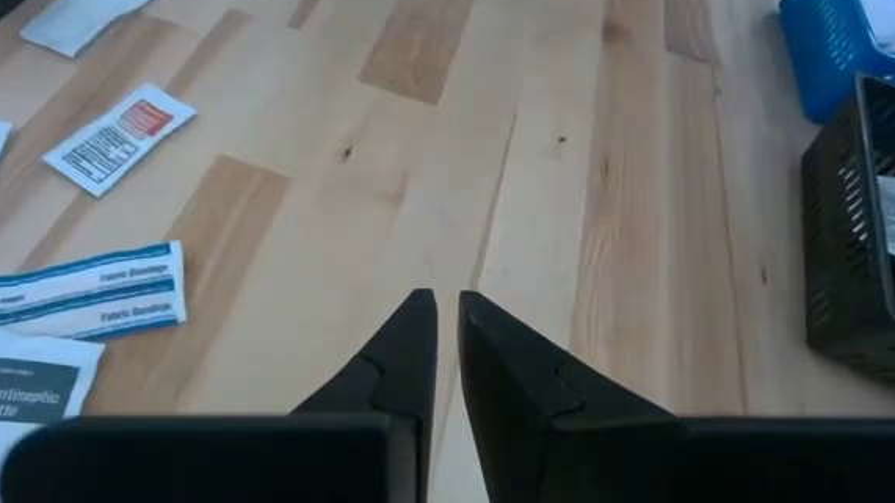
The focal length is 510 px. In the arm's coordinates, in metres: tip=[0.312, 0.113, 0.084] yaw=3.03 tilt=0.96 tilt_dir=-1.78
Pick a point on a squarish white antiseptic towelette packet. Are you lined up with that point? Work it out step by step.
Squarish white antiseptic towelette packet: pixel (10, 384)
Going straight down, the gripper lands at: (389, 416)
Offset right in the picture ≈ -0.131 m
Offset up in the picture ≈ 0.003 m
Picture right, in the arm's axes = (cos(yaw), sin(yaw)) = (cos(3.03), sin(3.03)) = (-0.994, 0.111)
Picture up, in the arm's axes = (-sin(yaw), cos(yaw)) = (-0.111, -0.994)
Move = offset right · picture right + offset up · picture up = -0.131 · (-0.994, 0.111) + 0.003 · (-0.111, -0.994) = (0.130, -0.018) m
New position = tip + move = (0.312, 0.113) + (0.130, -0.018) = (0.442, 0.095) m
Length of the move = √(0.130² + (-0.018)²) = 0.131 m
Lined up (within 0.02 m)? 0.131 ≥ 0.02, so no
